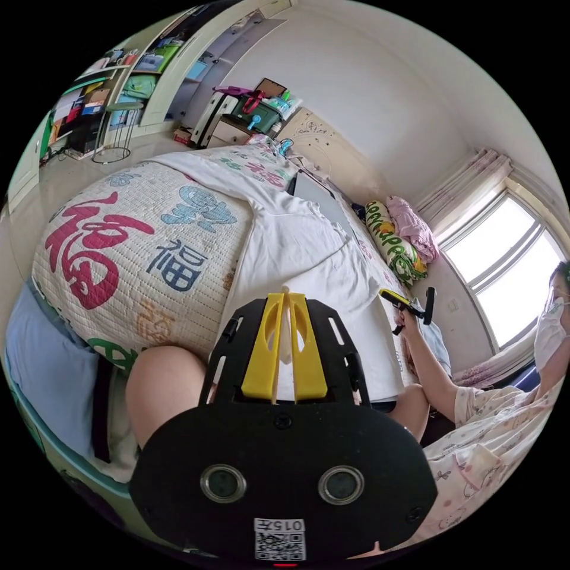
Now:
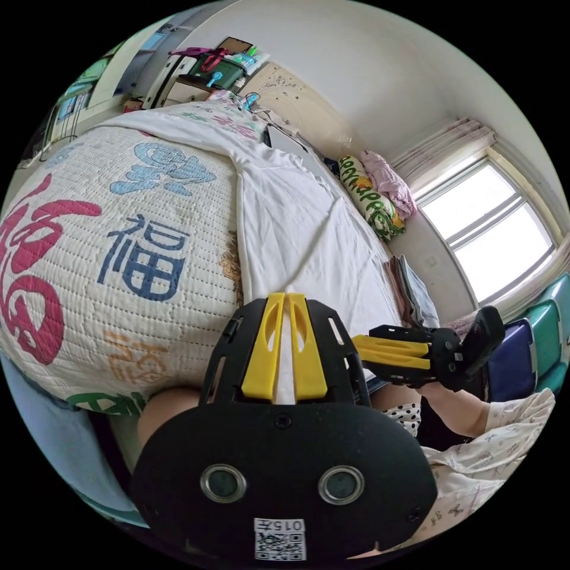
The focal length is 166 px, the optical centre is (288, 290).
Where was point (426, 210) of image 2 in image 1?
[449, 253]
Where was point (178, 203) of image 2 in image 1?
[205, 236]
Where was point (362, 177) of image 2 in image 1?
[386, 222]
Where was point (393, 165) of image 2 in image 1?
[417, 209]
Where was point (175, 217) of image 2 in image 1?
[201, 245]
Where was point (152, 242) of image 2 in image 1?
[183, 258]
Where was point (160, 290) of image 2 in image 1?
[181, 285]
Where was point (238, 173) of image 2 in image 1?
[252, 218]
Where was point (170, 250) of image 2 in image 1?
[192, 265]
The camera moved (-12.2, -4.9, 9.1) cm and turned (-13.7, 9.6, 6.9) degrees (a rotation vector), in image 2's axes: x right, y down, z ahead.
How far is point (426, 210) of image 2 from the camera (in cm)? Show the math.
In image 1: (449, 253)
Lens distortion: too large to triangulate
Estimated depth ≈ 228.1 cm
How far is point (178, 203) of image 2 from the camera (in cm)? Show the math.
In image 1: (205, 236)
Lens distortion: too large to triangulate
Estimated depth ≈ 25.2 cm
